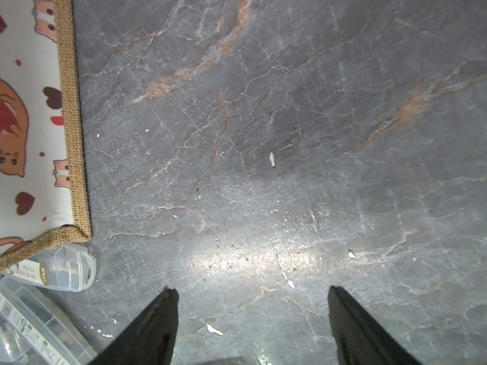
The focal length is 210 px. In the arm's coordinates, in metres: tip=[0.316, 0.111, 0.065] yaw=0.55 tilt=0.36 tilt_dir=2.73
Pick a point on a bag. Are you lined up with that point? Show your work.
Bag: at (15, 127)
Spot straight below the gripper: (271, 241)
Error right in the image: about -0.169 m
Error up in the image: about 0.077 m
Image right, in the arm's axes = (cos(yaw), sin(yaw)) = (cos(0.55), sin(0.55)) = (0.853, 0.523)
Image up, in the arm's axes = (-sin(yaw), cos(yaw)) = (-0.523, 0.853)
Move = error right * image right + error up * image up = -0.169 * (0.853, 0.523) + 0.077 * (-0.523, 0.853) = (-0.184, -0.023) m
Goal = tip + move = (0.316, 0.111) + (-0.184, -0.023) = (0.132, 0.088) m
Distance to move = sqrt((-0.184)^2 + (-0.023)^2) = 0.185 m
Lined up (within 0.02 m)? 0.185 >= 0.02, so no
